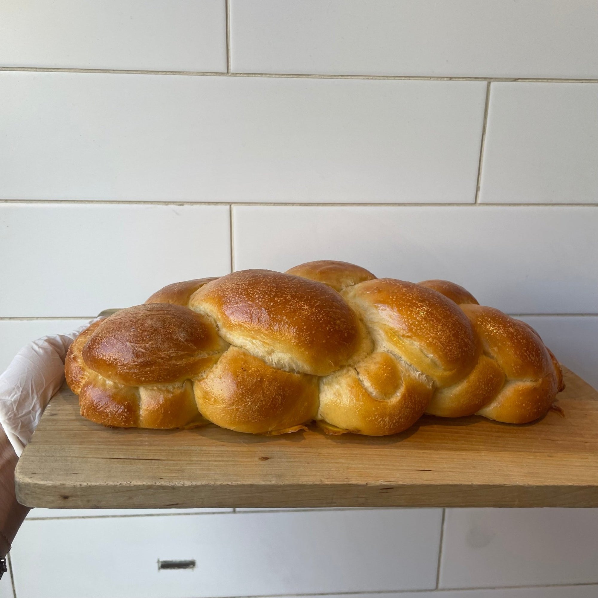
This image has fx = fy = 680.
Taking depth into account, the golden brown crust located at (316,340) and the spot at pixel (175,366) are 10.2 cm apart.
Relative to the camera, the golden brown crust located at (316,340) sits at a depth of 48.3 cm.
In this image, the depth of the spot at pixel (215,24) is roughly 59.5 cm.
The distance from the camera to the spot at pixel (149,63) is 60.1 cm.
The spot at pixel (175,366) lies at roughly 48.2 cm from the camera.
The 3D distance between the spot at pixel (215,24) and the spot at pixel (149,63) comes to 6.7 cm.
Looking through the camera, the spot at pixel (43,396) is about 52.5 cm away.
